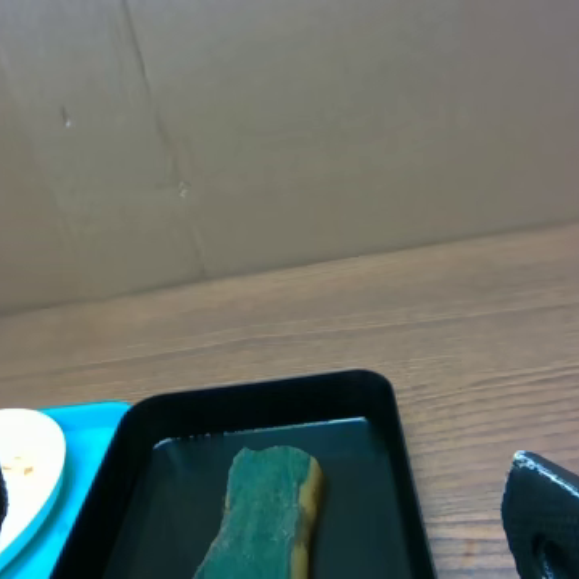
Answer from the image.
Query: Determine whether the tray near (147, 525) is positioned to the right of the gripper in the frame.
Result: No.
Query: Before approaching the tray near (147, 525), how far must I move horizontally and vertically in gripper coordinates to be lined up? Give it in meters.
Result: 0.066 meters to the left, then 0.197 meters down.
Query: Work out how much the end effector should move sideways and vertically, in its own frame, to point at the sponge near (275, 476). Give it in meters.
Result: 0.013 meters to the right, then 0.151 meters down.
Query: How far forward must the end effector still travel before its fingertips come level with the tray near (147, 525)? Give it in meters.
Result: 0.160 meters.
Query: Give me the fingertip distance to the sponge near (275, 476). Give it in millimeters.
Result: 217 millimeters.
